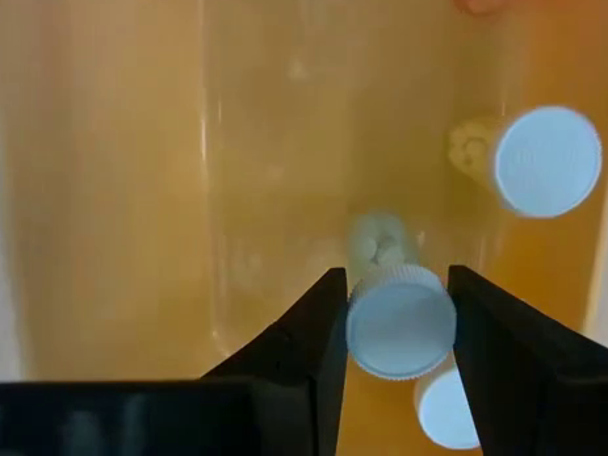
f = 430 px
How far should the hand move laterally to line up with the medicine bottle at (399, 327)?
Left 0.3 cm.
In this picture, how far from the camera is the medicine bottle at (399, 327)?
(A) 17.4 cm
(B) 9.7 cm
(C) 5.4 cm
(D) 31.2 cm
(B)
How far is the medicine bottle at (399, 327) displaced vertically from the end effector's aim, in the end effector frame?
Down 0.2 cm.
